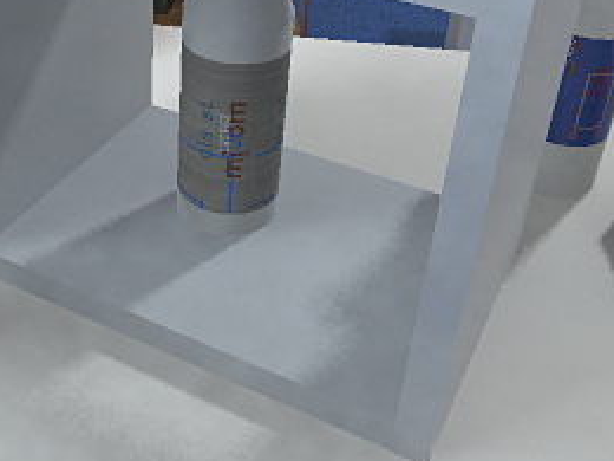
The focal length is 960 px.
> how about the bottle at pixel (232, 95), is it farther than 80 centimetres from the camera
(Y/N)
N
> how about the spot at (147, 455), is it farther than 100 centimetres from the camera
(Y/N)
N
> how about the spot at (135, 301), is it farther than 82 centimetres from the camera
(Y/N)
N
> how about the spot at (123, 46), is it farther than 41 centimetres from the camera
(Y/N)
Y
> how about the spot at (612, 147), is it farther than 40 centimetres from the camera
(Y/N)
Y
